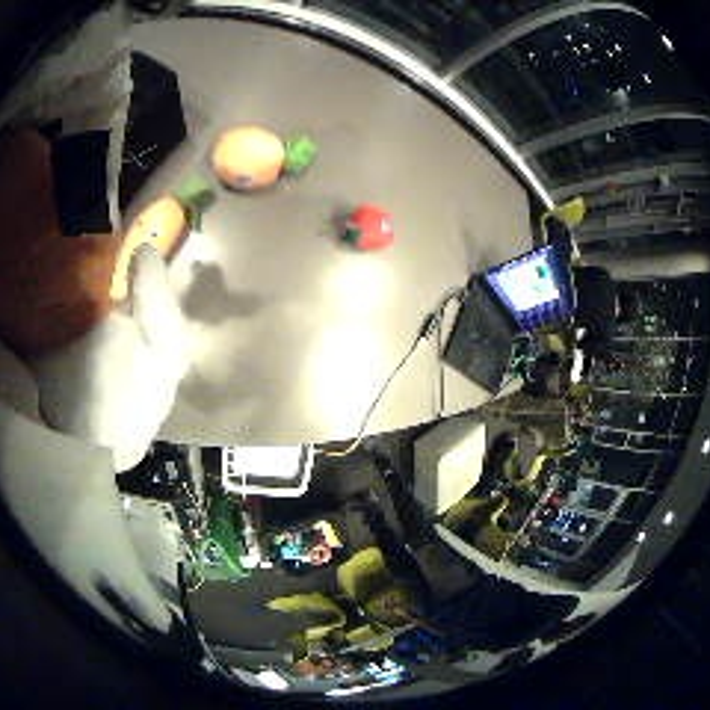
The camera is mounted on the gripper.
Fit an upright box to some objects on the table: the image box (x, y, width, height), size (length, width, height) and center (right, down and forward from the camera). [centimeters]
red strawberry: [343, 204, 50, 47], [7.6, 6.9, 7.1], [1.5, -20.6, 33.4] cm

